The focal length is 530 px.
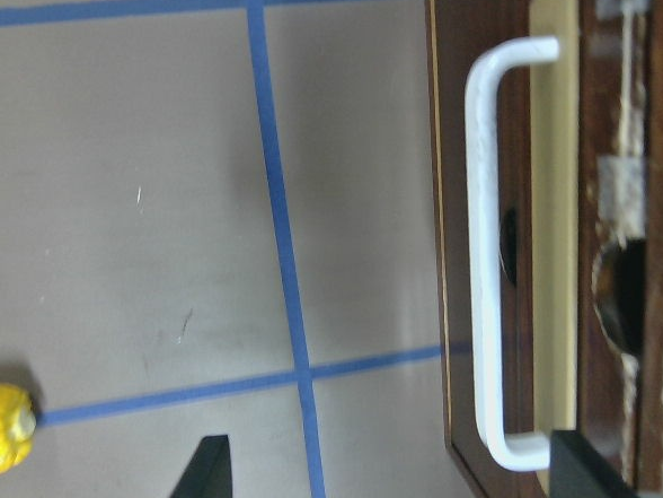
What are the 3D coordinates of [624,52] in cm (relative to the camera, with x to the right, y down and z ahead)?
(9.2, -6.2, 16.2)

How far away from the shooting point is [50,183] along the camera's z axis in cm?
32.4

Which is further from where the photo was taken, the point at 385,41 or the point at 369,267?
the point at 369,267

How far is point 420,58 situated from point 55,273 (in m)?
0.27

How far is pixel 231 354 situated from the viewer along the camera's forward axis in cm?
36.5

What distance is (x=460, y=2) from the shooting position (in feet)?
0.91

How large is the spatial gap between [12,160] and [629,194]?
0.32m

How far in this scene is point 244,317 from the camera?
36.0 centimetres

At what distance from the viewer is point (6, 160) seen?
12.50 inches

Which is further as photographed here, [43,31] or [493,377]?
[43,31]

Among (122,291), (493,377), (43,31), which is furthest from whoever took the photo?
(122,291)

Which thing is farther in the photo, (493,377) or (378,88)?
(378,88)

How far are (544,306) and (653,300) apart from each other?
0.05 m

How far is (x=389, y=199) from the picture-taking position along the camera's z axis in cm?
35.3

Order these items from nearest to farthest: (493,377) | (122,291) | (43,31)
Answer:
(493,377)
(43,31)
(122,291)

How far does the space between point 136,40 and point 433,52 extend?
0.18 metres

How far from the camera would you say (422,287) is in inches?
14.66

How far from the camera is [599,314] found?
0.617 feet

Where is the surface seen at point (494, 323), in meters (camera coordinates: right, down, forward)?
(0.066, 0.030, 0.212)

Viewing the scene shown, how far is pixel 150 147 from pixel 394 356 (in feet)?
0.71

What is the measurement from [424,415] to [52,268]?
0.909 ft

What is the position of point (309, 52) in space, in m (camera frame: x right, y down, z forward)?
(-0.013, -0.120, 0.324)

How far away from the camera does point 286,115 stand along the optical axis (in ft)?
1.09
